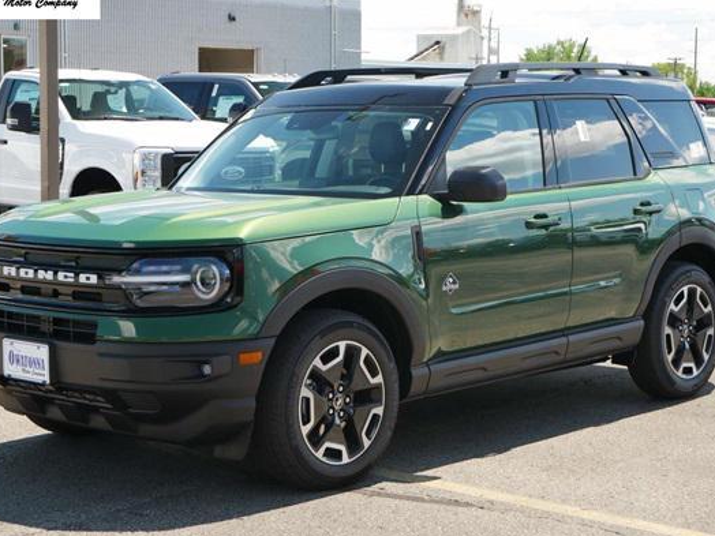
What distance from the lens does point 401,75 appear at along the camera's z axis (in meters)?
8.43

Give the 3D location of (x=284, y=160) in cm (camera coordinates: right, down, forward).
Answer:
(-37, -54, 693)

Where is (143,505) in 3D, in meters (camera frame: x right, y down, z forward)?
(-0.90, 1.00, 5.81)

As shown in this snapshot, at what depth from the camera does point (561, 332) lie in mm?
7166

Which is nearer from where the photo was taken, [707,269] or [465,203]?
[465,203]

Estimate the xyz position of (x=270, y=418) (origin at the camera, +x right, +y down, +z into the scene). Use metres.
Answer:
(-0.36, 0.62, 5.74)

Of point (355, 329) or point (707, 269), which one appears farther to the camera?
point (707, 269)

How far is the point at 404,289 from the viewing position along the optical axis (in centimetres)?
625

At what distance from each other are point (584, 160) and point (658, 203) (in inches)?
23.1

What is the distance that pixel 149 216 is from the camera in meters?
5.98

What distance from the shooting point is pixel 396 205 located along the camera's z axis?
6.35m

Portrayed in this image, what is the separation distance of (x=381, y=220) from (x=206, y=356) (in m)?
1.15

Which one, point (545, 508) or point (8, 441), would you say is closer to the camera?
point (545, 508)

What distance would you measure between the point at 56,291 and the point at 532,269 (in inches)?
93.5

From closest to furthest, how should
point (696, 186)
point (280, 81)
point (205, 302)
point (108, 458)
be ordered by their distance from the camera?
point (205, 302), point (108, 458), point (696, 186), point (280, 81)

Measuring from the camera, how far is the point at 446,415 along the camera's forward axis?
7647 mm

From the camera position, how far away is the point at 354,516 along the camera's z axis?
5655mm

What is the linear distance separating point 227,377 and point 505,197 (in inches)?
69.6

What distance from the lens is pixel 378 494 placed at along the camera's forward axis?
236 inches

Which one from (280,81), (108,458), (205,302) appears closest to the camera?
(205,302)

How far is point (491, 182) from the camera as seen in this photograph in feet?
21.1

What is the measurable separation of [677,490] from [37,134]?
34.1 ft

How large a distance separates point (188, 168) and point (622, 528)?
125 inches
